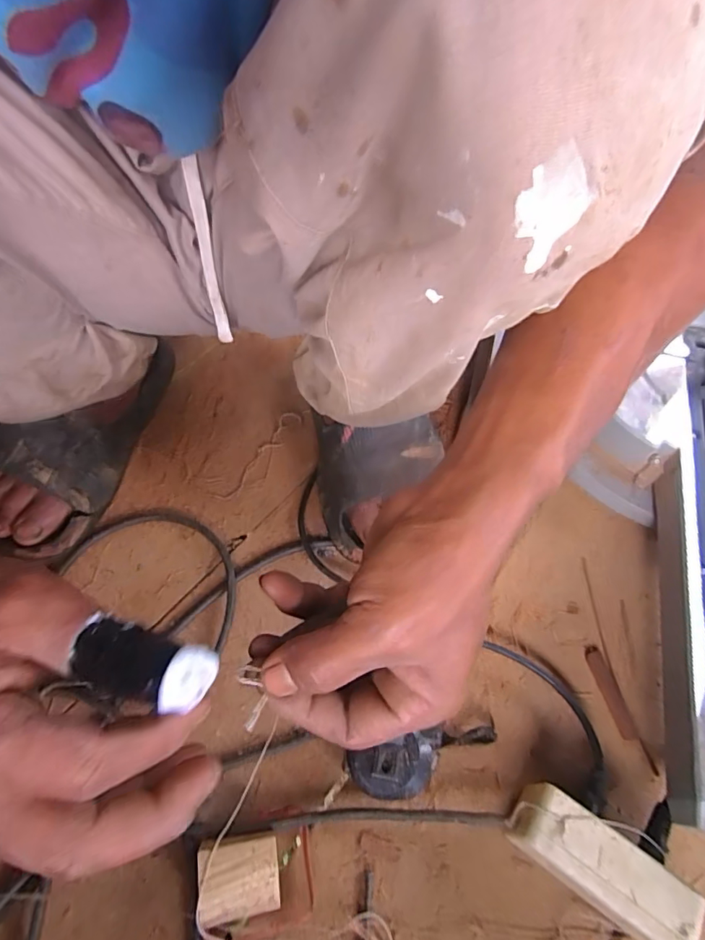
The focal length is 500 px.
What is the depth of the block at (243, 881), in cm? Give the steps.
Edge pixels: (238, 837), (238, 921)
Real size ≈ 5.5 cm
Size in pixels = 921 - 837 = 84 px
Distance = focal length × real size / size in pixels = 500 × 5.5 / 84 = 32.7 cm
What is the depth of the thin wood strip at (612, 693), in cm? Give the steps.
Edge pixels: (589, 645), (632, 741)
Real size ≈ 8.6 cm
Size in pixels = √((632 - 589)² + (741 - 645)²) = 105 px
Distance = focal length × real size / size in pixels = 500 × 8.6 / 105 = 41.0 cm
